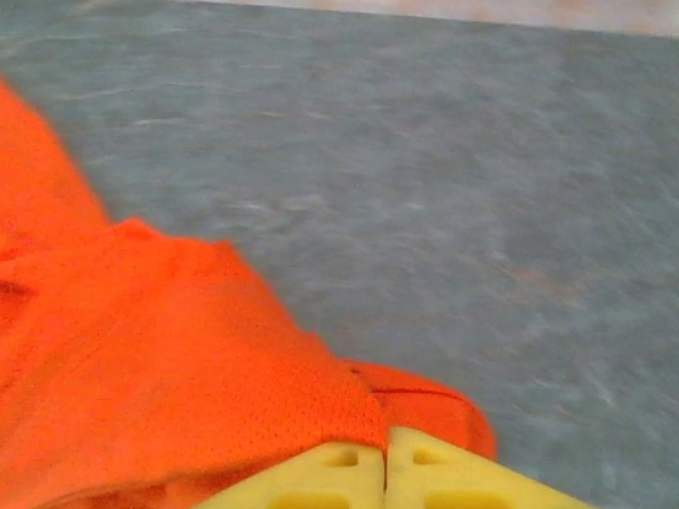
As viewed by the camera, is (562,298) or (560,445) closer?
(560,445)

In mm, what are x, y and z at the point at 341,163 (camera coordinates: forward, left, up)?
(389, -2, 63)

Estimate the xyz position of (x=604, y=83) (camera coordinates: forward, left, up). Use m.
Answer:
(0.434, -0.212, 0.137)

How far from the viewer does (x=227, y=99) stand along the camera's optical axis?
0.42 m

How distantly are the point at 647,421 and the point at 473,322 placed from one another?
10.4 cm

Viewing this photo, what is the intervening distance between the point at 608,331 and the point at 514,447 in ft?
0.30

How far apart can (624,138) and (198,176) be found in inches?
12.07

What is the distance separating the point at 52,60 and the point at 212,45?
0.395 feet

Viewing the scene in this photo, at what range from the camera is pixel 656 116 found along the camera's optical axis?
41.4 centimetres

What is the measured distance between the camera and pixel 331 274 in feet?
1.11

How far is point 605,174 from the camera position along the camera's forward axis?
15.01 inches

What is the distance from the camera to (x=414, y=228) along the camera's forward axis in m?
0.36

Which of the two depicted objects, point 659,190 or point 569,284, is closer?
point 569,284

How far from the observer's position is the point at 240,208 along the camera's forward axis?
1.208 feet

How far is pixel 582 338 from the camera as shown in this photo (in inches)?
12.35

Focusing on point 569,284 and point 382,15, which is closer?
point 569,284

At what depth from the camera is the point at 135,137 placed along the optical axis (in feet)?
1.33
